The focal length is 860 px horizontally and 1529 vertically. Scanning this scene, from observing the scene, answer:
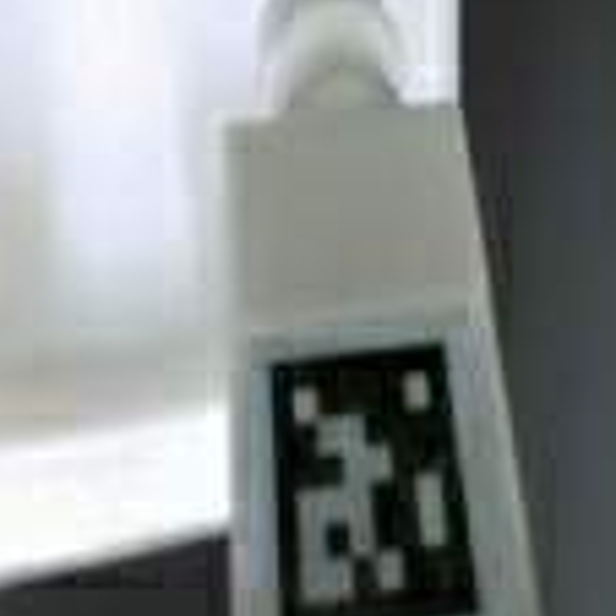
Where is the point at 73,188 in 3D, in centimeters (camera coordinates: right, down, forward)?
(-7.0, -2.0, 26.3)

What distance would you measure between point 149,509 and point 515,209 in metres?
0.130

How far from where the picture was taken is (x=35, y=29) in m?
0.249

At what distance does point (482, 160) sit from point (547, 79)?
0.96 inches

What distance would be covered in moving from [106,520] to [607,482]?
7.20 inches

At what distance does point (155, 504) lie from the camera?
267mm

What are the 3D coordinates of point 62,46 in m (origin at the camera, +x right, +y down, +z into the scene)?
(-0.069, -0.041, 0.251)

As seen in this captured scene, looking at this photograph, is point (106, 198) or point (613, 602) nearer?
point (106, 198)

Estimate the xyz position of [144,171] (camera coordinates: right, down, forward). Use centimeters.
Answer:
(-4.9, -2.3, 26.4)

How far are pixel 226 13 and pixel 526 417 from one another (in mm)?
135

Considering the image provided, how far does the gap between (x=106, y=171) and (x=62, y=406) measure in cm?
4.2

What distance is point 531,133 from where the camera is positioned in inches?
10.87

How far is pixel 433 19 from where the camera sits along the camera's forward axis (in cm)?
23.2

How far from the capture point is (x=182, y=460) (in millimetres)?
264

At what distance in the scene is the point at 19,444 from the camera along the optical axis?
0.847 ft

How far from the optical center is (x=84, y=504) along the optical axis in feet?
0.866

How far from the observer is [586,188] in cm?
28.4

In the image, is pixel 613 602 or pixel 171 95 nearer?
pixel 171 95

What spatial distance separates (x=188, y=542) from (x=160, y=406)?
2.20 inches

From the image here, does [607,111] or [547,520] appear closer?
[607,111]

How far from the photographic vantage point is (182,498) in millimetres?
268
